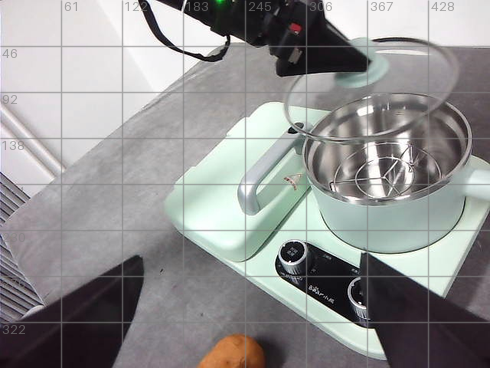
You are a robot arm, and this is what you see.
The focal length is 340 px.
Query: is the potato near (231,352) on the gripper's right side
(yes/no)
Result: no
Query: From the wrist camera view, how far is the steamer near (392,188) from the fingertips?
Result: The steamer near (392,188) is 0.286 metres away.
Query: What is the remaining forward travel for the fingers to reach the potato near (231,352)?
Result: Something like 0.161 metres.
